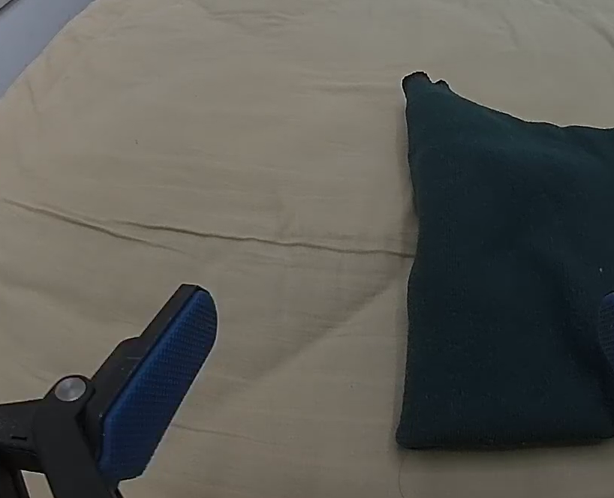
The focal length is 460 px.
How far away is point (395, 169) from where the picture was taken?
37.6cm

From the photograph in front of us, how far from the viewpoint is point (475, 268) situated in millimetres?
287

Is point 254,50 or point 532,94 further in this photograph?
point 254,50

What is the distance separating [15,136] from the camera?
1.578 ft

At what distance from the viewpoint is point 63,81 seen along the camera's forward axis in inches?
21.60

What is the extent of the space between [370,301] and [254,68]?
0.325m

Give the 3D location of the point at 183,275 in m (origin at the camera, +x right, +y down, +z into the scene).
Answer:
(-0.091, 0.022, 0.336)

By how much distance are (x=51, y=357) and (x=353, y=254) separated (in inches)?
9.45

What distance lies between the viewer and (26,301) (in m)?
0.333

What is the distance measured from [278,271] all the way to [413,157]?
0.143 metres

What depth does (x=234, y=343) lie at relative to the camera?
298 millimetres

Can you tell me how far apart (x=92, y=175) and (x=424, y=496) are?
15.23 inches

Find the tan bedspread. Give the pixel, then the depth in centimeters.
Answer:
[242,124], 43.8 centimeters

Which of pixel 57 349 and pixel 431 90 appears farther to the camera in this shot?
pixel 431 90

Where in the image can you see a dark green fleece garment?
(549, 267)

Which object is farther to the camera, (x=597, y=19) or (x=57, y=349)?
(x=597, y=19)

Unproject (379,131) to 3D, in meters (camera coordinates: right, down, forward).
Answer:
(0.065, -0.106, 0.408)

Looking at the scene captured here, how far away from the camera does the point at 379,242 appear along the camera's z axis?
0.332 metres

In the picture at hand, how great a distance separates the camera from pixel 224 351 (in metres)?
0.295
